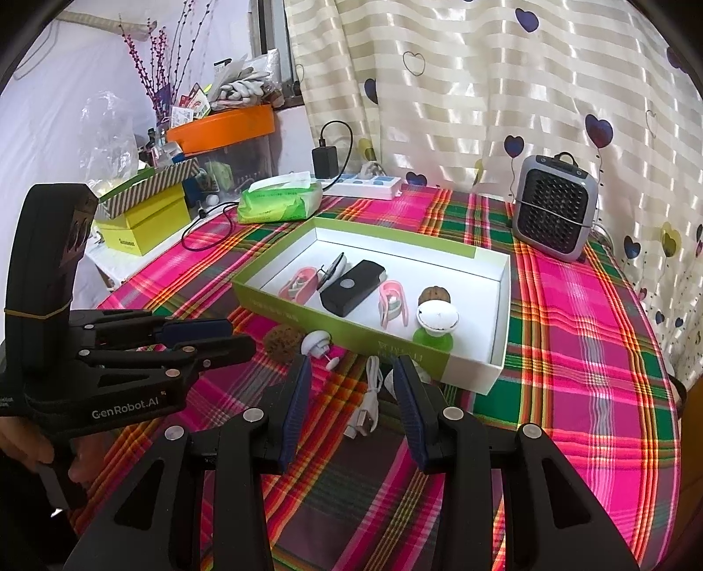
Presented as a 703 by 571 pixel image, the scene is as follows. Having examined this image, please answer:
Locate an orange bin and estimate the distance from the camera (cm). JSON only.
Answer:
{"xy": [224, 125], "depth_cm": 44.1}

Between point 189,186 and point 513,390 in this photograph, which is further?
point 189,186

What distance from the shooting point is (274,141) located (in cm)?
61.7

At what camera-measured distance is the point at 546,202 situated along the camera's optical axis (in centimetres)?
27.4

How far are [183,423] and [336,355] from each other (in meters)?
0.139

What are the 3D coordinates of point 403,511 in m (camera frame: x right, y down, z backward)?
(0.031, 0.126, -0.116)

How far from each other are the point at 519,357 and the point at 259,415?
0.206 m

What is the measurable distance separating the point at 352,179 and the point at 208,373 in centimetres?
44.4

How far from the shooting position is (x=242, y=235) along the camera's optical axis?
401mm

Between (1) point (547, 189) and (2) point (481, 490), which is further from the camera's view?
(1) point (547, 189)

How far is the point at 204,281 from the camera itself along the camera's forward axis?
31.2 centimetres

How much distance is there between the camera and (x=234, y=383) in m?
0.195

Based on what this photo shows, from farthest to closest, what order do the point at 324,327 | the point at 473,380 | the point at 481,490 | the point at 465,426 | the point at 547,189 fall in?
the point at 547,189 → the point at 324,327 → the point at 473,380 → the point at 465,426 → the point at 481,490

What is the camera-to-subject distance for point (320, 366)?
20.5 cm

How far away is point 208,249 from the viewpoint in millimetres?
383

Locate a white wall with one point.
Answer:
(53, 145)

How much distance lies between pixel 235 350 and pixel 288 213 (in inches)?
11.68

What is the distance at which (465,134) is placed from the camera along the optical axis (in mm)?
414

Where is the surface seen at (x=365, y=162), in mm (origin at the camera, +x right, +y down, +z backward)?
(34, -290, -546)
